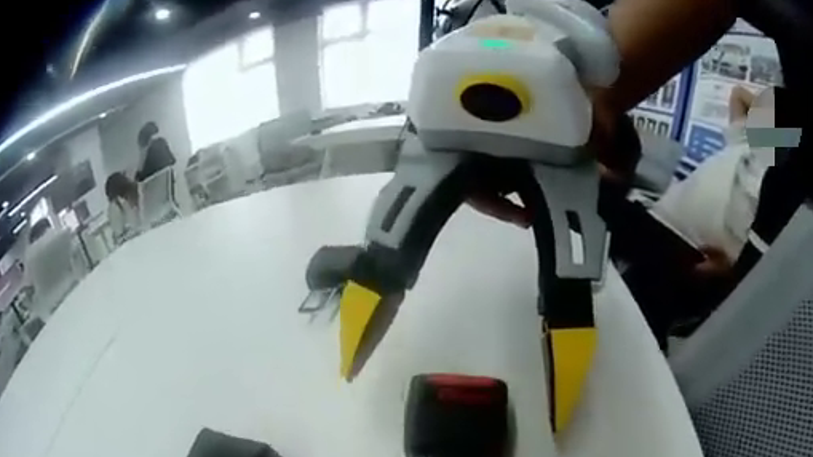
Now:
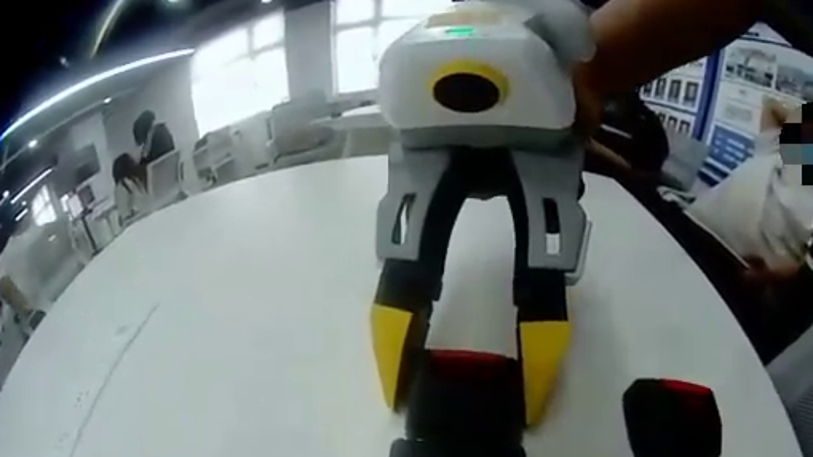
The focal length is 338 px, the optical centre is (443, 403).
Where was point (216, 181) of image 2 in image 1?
[208, 198]
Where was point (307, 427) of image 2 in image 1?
[176, 423]
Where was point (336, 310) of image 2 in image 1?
[220, 333]
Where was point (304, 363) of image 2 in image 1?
[187, 376]
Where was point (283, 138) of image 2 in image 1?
[269, 155]
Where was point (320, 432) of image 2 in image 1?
[182, 427]
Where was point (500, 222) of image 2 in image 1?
hidden
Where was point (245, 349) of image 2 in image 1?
[158, 366]
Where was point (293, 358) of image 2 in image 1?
[182, 373]
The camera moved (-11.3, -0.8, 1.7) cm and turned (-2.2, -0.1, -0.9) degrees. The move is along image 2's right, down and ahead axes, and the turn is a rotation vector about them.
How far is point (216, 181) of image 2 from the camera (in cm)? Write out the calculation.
In image 1: (208, 198)
Lens distortion: too large to triangulate
Depth ≈ 235.1 cm
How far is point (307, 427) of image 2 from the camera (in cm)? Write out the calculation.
In image 1: (176, 423)
Lens distortion: too large to triangulate
Depth ≈ 16.1 cm
